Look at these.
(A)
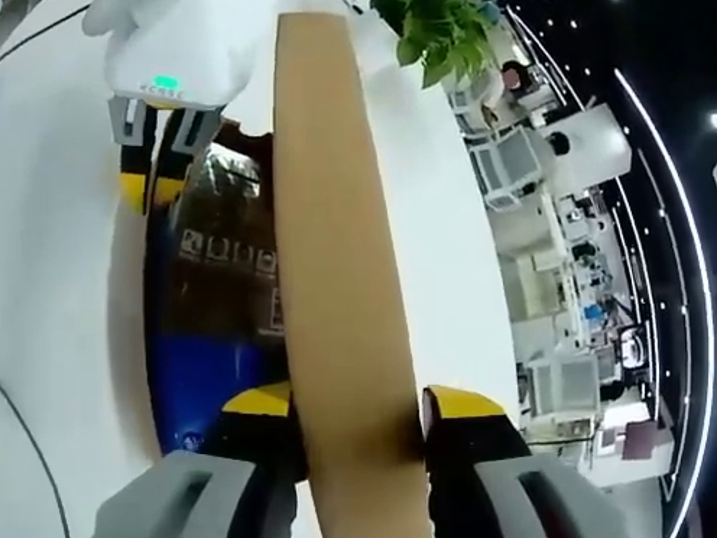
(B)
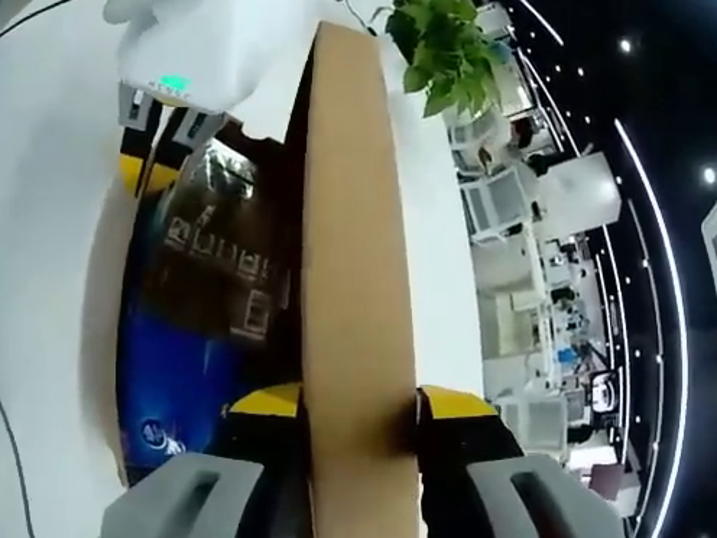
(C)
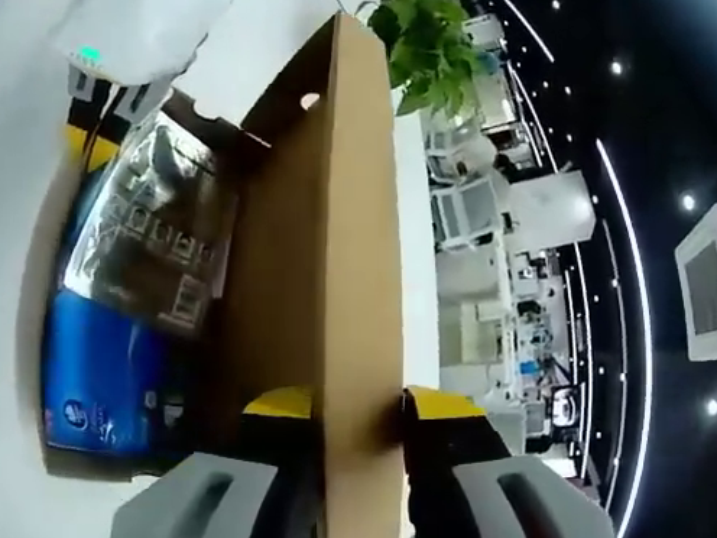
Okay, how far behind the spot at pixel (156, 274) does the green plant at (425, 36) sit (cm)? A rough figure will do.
roughly 27cm
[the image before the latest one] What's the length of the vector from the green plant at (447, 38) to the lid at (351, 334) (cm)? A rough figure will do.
roughly 62cm
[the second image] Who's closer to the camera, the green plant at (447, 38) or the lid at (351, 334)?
the lid
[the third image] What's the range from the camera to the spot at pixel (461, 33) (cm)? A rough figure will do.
roughly 46cm
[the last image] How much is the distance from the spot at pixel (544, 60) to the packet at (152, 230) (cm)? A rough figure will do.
roughly 595cm
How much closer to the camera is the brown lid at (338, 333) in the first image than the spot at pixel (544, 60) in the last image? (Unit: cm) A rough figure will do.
350cm
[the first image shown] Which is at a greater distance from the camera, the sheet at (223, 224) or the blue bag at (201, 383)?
the sheet
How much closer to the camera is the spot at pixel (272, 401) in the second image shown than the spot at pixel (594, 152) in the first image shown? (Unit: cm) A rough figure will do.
369cm
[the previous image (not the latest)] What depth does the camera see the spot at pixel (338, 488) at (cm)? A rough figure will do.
roughly 8cm
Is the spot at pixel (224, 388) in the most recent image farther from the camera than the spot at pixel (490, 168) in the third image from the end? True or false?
false
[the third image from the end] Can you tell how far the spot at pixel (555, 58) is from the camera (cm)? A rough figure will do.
roughly 380cm
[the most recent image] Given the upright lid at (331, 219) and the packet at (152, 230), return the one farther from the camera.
the packet
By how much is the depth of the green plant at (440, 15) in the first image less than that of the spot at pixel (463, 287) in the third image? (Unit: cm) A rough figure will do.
254cm
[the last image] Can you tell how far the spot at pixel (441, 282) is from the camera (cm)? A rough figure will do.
roughly 307cm
